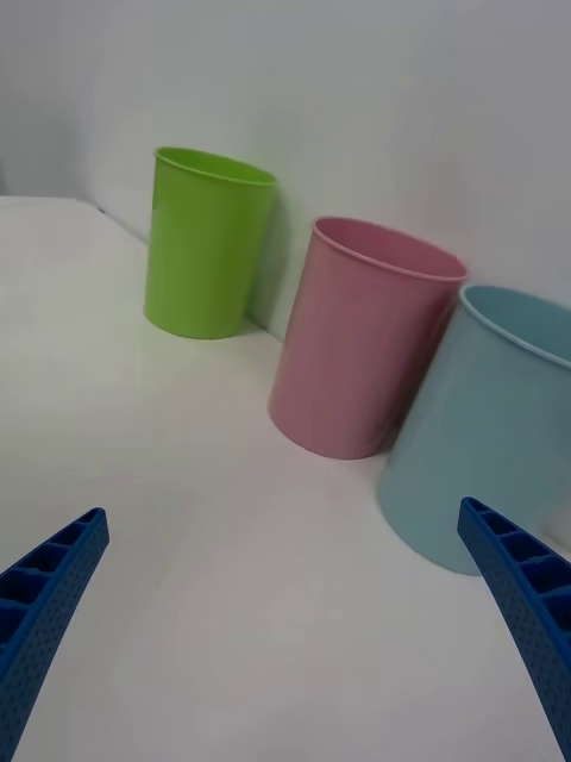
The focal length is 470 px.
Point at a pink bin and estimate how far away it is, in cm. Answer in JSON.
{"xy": [363, 322], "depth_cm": 43.2}
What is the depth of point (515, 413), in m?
0.345
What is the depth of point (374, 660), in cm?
33.6
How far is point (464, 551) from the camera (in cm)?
41.2
